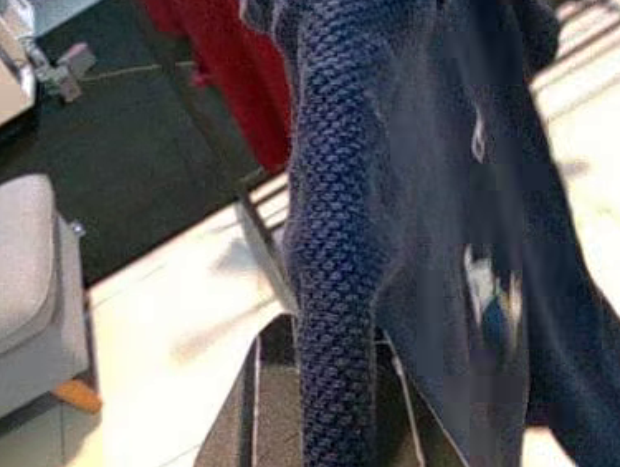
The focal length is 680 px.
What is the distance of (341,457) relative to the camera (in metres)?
0.069

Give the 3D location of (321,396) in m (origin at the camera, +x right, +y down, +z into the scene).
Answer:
(0.001, 0.017, 0.070)

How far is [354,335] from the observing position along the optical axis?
0.071 metres

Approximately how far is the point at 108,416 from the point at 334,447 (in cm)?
128.1

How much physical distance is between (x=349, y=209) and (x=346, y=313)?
0.44 inches

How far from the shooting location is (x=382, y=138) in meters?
0.077

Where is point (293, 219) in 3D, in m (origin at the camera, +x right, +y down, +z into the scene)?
(-0.002, -0.002, 0.077)

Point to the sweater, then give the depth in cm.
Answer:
[367, 68], 7.9 cm

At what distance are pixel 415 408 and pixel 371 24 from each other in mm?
46

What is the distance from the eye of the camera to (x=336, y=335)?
0.071 meters

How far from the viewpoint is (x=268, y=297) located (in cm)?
130.1

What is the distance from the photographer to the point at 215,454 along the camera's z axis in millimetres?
73

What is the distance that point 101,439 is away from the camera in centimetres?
121.2

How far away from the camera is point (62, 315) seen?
1156mm
